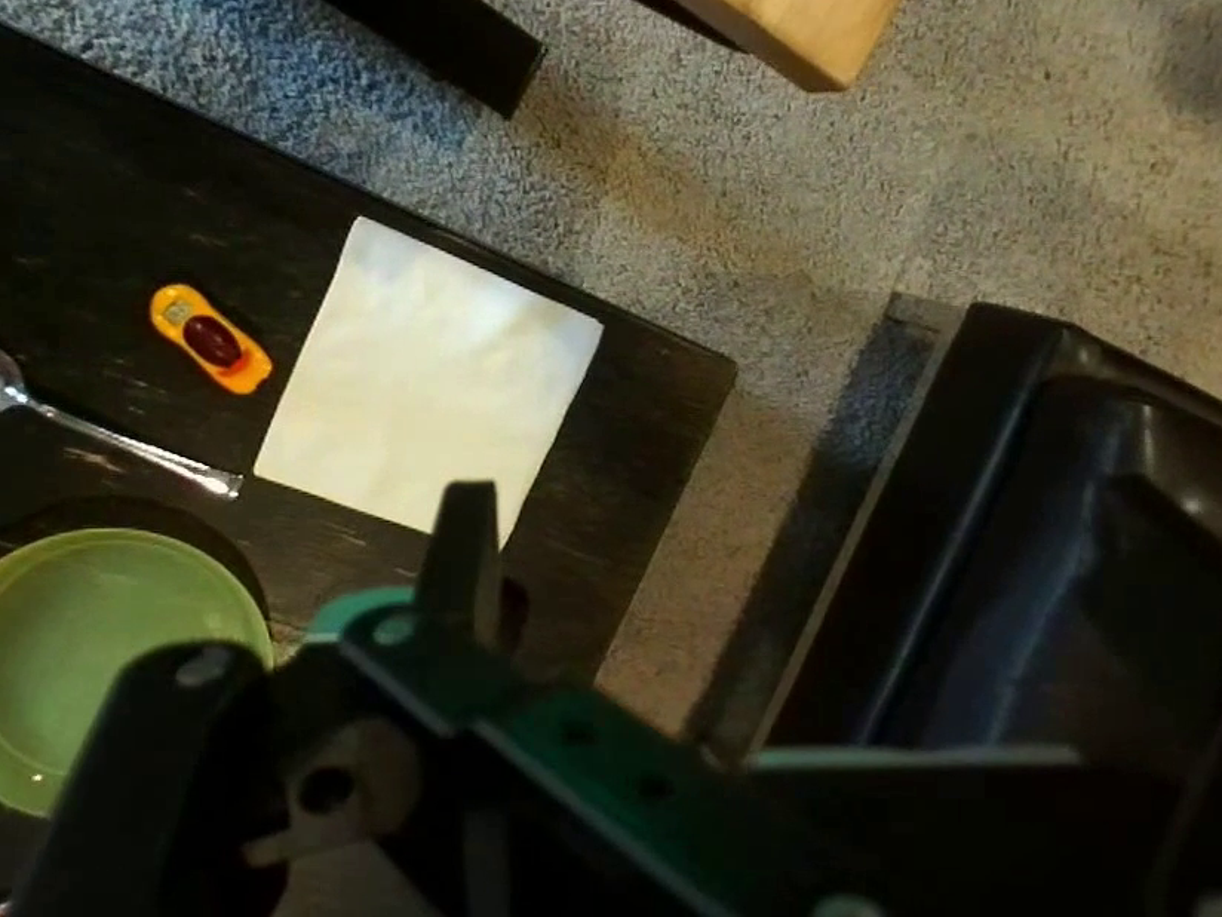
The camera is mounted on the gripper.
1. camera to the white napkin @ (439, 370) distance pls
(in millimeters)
663 millimeters or so.
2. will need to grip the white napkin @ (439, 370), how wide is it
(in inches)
6.4 inches, roughly.
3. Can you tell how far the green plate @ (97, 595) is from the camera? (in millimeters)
Close to 635 millimeters.
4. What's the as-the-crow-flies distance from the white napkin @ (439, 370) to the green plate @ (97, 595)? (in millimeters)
Straight line: 238 millimeters.
